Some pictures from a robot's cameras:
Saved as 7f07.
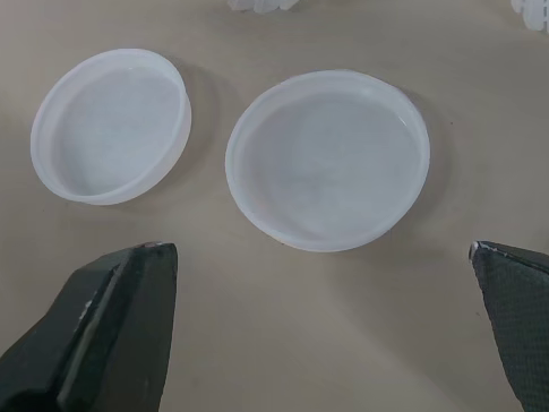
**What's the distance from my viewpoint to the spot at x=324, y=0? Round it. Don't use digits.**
Eighteen centimetres.

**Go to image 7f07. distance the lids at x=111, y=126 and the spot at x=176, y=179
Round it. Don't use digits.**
Four centimetres.

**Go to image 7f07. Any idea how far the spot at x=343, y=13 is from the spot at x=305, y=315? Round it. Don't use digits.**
Twelve centimetres.

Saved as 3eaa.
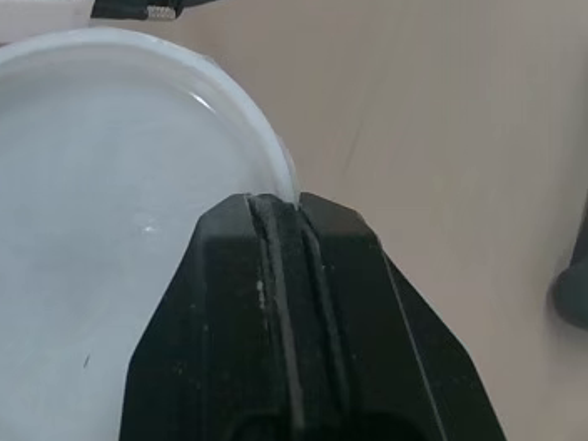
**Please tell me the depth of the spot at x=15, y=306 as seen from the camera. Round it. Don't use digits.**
Ten centimetres.

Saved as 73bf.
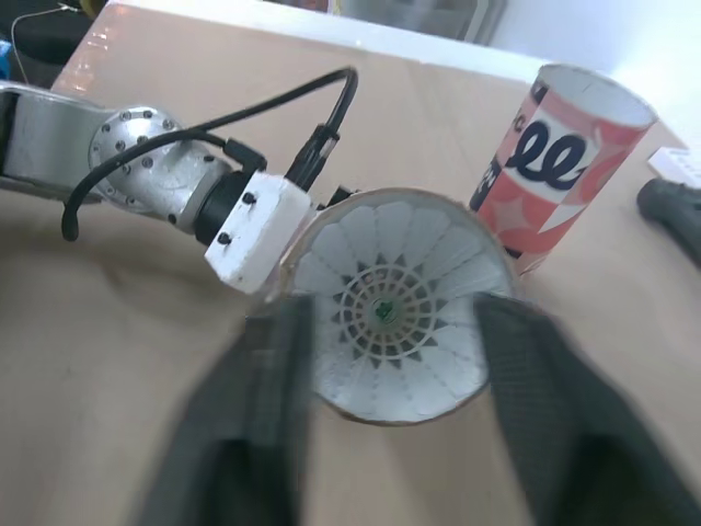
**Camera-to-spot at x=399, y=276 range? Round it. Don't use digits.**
Fourteen centimetres.

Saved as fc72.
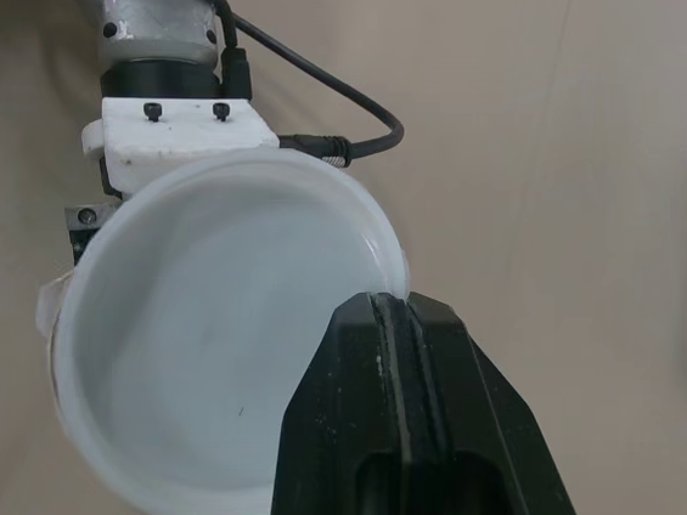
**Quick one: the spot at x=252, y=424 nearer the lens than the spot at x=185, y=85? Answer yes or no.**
Yes.

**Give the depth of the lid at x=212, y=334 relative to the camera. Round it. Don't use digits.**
Ten centimetres.

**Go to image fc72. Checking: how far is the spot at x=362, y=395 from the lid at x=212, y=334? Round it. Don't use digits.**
Five centimetres.

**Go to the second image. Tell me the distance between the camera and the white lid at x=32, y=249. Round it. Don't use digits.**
Ten centimetres.

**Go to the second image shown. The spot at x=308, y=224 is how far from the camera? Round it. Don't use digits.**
Nine centimetres.

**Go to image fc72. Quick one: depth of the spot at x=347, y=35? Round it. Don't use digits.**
Thirty centimetres.

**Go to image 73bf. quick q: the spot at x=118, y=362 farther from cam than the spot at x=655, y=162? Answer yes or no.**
No.

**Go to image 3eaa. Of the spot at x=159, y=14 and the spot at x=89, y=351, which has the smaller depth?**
The spot at x=89, y=351.

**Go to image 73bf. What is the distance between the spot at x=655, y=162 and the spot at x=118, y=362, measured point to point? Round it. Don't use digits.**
Sixty-six centimetres.

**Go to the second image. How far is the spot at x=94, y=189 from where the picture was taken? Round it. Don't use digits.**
Ten centimetres.

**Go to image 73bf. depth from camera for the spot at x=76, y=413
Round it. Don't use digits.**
Twenty-two centimetres.

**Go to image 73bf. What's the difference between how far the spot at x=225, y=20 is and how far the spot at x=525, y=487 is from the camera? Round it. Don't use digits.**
Forty-nine centimetres.

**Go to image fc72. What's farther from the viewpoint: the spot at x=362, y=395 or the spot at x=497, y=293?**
The spot at x=497, y=293.

